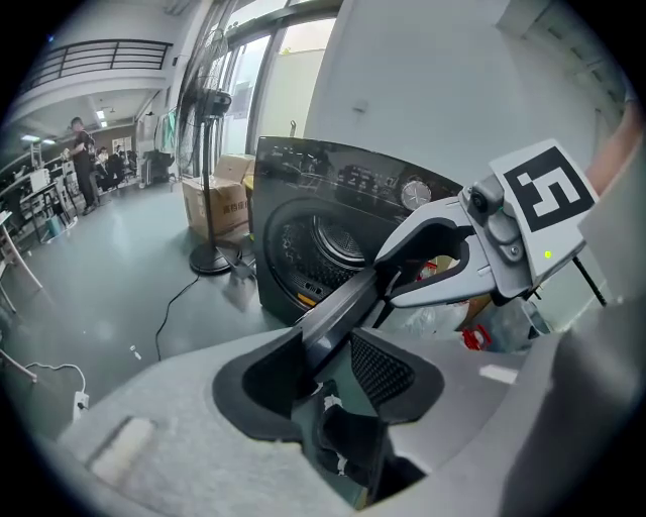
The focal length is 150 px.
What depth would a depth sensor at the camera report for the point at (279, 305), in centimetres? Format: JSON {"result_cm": 71.9}
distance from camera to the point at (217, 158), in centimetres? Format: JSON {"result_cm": 174.6}
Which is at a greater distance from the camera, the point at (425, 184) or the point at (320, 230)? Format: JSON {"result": "point at (320, 230)"}
